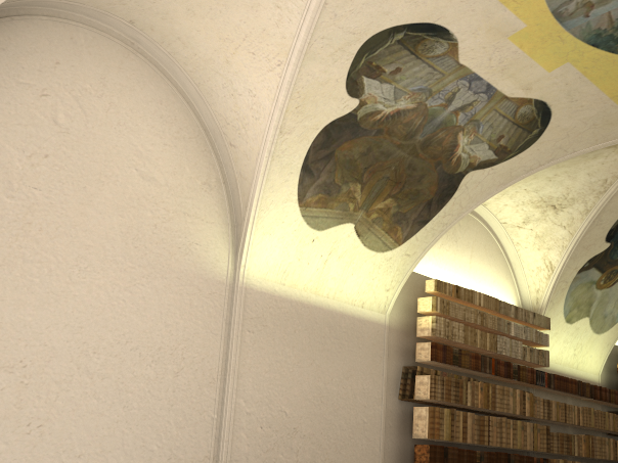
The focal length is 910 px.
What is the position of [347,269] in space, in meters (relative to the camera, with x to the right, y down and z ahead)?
(0.55, 0.53, 12.87)

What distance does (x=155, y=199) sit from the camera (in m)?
10.7

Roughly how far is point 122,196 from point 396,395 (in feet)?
18.6

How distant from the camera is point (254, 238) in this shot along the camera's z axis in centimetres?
1150

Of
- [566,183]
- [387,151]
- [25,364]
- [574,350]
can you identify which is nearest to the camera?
[25,364]

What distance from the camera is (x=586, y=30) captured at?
1112 centimetres

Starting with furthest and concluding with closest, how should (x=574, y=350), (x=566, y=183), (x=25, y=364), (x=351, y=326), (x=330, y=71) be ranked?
(x=574, y=350) → (x=566, y=183) → (x=351, y=326) → (x=330, y=71) → (x=25, y=364)

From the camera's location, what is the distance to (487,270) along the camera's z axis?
16.4 metres

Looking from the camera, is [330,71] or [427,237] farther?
[427,237]

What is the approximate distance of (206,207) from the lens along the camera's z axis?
11270mm

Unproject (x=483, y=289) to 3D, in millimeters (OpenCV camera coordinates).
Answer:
(3144, 1052, 16211)

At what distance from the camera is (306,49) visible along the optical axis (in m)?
10.2

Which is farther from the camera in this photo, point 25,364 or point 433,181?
point 433,181

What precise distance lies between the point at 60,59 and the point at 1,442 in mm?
3980

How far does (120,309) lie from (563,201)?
8772 mm

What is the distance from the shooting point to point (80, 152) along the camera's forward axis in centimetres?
996

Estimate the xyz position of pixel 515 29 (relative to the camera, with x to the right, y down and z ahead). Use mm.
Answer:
(2528, -2487, 10915)

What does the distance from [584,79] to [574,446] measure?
7.78m

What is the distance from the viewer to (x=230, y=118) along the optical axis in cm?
1119

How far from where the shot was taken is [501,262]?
16.9 m

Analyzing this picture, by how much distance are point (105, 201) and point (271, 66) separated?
241 cm

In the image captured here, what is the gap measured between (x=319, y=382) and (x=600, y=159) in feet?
20.2

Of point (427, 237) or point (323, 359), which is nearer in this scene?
point (323, 359)
